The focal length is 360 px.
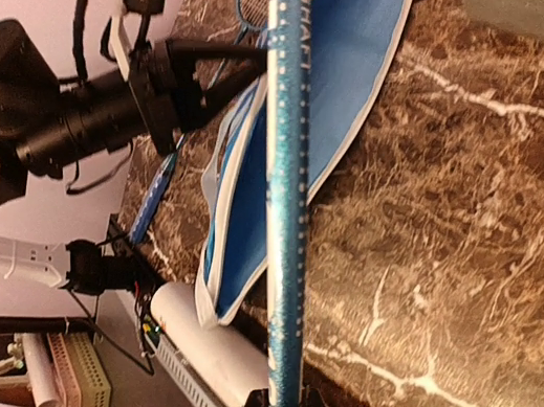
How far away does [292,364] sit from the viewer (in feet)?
0.208

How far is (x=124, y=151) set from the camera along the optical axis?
29.49 inches

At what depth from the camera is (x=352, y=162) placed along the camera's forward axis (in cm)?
31.9

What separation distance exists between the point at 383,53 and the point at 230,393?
0.351 m

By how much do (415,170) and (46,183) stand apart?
0.708 metres

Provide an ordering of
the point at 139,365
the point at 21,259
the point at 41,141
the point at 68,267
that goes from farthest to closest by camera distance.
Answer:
the point at 139,365 > the point at 68,267 > the point at 21,259 > the point at 41,141

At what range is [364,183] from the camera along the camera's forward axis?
30.6 centimetres

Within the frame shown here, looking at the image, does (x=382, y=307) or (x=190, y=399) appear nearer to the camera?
(x=382, y=307)

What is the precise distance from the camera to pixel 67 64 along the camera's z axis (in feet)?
2.021

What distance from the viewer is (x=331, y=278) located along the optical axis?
31.8 cm

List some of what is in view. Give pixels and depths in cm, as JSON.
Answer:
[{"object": "racket", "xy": [284, 179], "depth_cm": 5.7}]

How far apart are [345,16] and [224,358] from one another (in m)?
0.360

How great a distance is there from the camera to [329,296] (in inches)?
12.44

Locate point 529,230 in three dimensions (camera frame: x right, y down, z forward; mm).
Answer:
(175, 16, 200)

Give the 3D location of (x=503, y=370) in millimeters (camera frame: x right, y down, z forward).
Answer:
(161, 115, 195)

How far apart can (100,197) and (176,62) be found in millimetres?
616

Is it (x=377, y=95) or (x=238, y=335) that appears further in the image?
(x=238, y=335)

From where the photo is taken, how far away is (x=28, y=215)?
0.648 m
